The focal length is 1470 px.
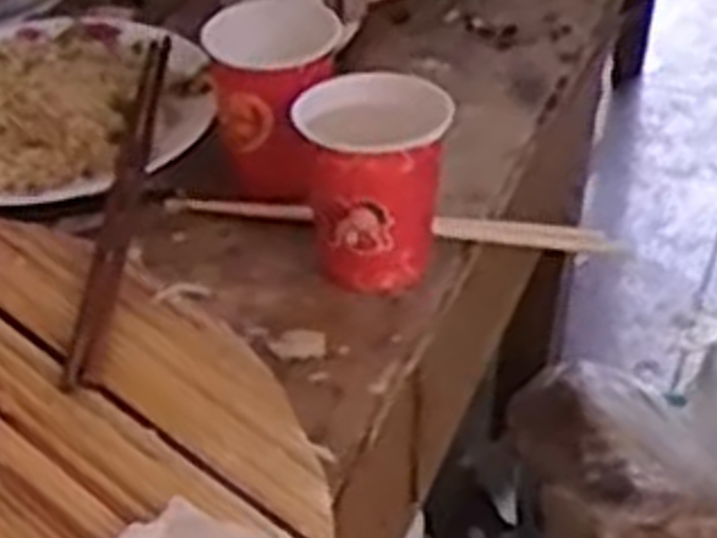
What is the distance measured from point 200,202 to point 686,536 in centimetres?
46.2

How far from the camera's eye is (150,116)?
80.3cm

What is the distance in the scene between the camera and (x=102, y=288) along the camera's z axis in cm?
69.2

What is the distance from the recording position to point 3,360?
0.649 meters

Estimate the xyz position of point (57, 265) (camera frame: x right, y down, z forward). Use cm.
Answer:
(-14.6, -0.2, 70.5)

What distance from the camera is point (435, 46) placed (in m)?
0.941

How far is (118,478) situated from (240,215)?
8.38 inches

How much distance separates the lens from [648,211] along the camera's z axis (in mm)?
1749

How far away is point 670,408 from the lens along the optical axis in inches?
45.84

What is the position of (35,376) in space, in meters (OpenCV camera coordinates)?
(-0.144, 0.048, 0.641)

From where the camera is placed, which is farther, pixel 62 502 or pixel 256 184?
pixel 256 184

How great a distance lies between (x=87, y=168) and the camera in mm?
752

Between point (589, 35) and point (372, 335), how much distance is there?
1.109 ft

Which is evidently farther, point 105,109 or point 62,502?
point 105,109

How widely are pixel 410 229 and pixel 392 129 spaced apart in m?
0.047

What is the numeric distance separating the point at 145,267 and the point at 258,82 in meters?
0.109

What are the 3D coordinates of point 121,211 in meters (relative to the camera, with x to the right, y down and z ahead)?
(-0.124, -0.030, 0.763)

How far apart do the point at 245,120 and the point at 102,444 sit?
21.7 cm

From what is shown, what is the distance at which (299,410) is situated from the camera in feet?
2.103

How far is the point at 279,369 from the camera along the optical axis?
0.665 metres
